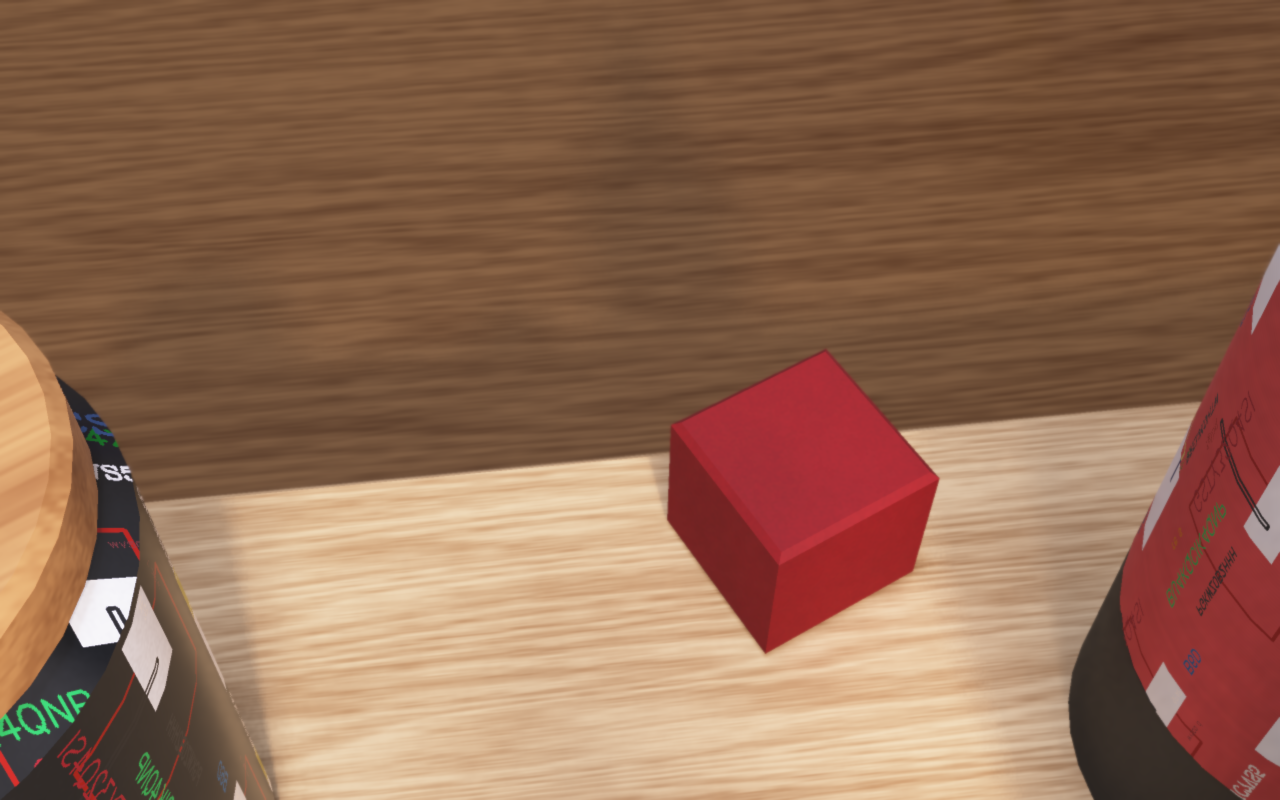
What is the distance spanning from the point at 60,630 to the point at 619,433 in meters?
0.983

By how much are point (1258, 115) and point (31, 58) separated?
111.1 cm

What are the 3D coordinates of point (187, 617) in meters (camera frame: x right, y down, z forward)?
(-0.065, 0.031, 0.223)

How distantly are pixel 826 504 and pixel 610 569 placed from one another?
55 mm

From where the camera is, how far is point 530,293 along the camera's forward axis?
4.088 ft

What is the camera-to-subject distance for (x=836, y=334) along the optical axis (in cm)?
122.3

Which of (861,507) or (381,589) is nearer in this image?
(861,507)

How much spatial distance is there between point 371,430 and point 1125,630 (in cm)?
94.2

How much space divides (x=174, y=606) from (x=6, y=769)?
40 millimetres

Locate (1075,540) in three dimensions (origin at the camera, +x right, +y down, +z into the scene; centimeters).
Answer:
(9.2, 3.0, 32.5)

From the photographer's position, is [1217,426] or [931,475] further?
[931,475]

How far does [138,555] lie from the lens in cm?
19.6

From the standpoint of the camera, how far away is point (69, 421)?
7.36 inches

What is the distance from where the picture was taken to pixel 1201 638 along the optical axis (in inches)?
9.34

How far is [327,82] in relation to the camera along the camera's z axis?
139.7cm

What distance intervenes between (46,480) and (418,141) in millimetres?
1202

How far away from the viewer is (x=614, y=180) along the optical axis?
132.4 cm

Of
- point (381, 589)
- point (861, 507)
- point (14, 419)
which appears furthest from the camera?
point (381, 589)

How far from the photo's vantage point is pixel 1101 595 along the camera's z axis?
31.7cm

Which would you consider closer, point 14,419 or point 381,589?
point 14,419

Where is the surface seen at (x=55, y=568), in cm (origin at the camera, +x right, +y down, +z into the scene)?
(-6.7, 1.9, 17.7)

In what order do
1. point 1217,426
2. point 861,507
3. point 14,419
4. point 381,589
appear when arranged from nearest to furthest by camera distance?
point 14,419
point 1217,426
point 861,507
point 381,589

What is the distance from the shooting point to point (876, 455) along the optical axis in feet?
0.959
